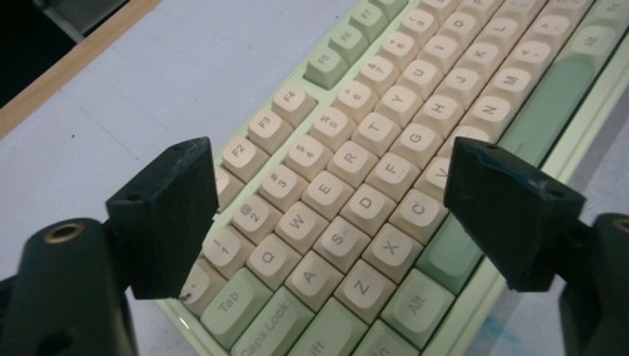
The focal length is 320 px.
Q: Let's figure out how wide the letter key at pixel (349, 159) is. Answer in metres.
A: 0.016
